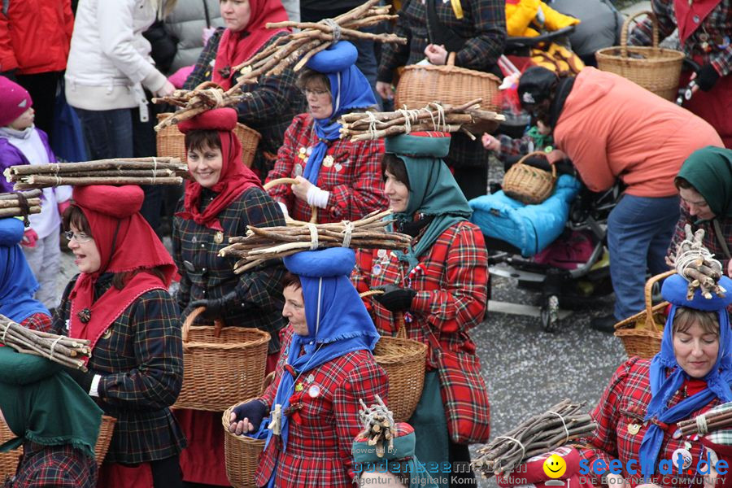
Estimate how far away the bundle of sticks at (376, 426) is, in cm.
743.0
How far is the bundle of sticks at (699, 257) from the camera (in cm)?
817.2
